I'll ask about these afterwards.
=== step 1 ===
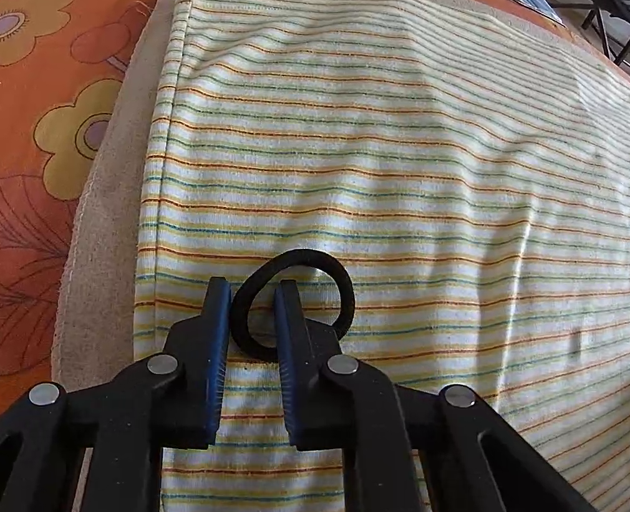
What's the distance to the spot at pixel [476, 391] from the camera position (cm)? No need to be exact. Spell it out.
Thirteen centimetres

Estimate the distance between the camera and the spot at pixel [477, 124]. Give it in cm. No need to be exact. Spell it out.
Eighteen centimetres

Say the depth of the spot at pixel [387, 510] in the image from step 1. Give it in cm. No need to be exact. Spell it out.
Five centimetres

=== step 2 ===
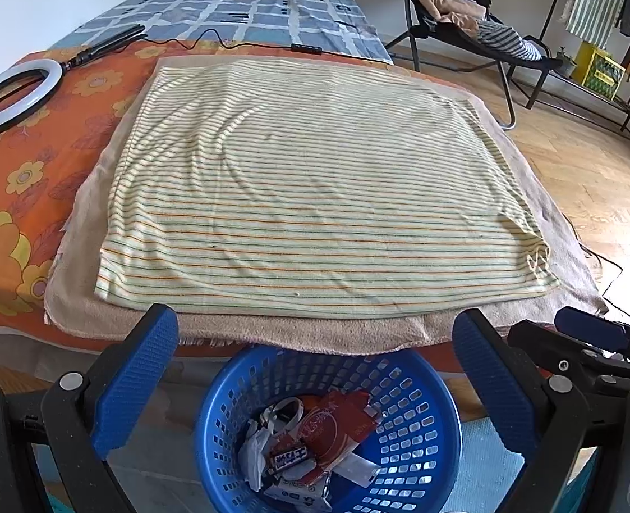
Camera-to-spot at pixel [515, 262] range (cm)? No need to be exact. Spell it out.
Thirty-seven centimetres

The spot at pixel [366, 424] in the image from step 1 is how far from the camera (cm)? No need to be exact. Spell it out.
Seven centimetres

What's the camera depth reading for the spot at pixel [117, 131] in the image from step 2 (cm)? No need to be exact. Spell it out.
Thirty-nine centimetres

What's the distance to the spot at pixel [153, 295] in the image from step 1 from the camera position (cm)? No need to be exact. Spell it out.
Eleven centimetres

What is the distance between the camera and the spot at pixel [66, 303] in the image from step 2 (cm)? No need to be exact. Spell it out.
Twenty-five centimetres

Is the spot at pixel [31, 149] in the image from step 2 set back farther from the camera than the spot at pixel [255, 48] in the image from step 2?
No

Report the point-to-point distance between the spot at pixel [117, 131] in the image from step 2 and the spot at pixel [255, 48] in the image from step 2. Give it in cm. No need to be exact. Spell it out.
Thirty-nine centimetres

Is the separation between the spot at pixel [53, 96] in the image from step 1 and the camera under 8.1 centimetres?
No

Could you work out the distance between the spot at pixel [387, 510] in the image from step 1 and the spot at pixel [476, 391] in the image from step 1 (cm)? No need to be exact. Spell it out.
Nine centimetres

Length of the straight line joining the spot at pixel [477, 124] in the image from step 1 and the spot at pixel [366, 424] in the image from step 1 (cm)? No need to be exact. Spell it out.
Sixteen centimetres

